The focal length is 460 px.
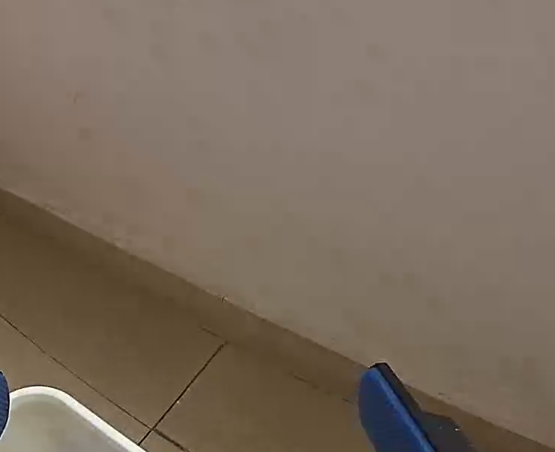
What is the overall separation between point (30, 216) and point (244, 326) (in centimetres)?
45.8

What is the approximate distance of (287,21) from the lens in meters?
0.333

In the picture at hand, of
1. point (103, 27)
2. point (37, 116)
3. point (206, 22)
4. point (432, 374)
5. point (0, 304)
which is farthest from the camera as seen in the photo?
point (0, 304)

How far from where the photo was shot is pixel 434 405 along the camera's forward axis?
50.0 cm

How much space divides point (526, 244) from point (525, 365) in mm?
143

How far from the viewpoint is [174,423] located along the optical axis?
1.798 ft

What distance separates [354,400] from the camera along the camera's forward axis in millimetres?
568

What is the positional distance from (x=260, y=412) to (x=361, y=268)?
254mm

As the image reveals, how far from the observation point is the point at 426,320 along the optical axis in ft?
1.432

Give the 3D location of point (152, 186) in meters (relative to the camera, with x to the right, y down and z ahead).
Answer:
(-0.147, -0.048, 0.535)

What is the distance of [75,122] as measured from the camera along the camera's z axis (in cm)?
54.0

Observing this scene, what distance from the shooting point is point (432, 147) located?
337mm

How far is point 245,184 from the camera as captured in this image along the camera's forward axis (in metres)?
0.460

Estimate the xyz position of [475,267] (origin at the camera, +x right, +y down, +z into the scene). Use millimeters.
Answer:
(173, 33, 376)

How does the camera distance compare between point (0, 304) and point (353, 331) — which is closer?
point (353, 331)

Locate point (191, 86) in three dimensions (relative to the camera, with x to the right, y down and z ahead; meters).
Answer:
(-0.078, -0.132, 0.419)

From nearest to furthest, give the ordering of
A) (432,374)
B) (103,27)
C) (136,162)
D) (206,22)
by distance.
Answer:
(206,22) < (103,27) < (432,374) < (136,162)

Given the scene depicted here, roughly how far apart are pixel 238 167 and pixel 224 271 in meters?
0.162

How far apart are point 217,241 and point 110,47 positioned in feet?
0.815

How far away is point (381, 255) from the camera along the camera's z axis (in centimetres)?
42.2

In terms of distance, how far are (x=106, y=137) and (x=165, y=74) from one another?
0.488 ft

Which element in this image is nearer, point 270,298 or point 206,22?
point 206,22

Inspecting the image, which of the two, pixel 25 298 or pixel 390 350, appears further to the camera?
pixel 25 298
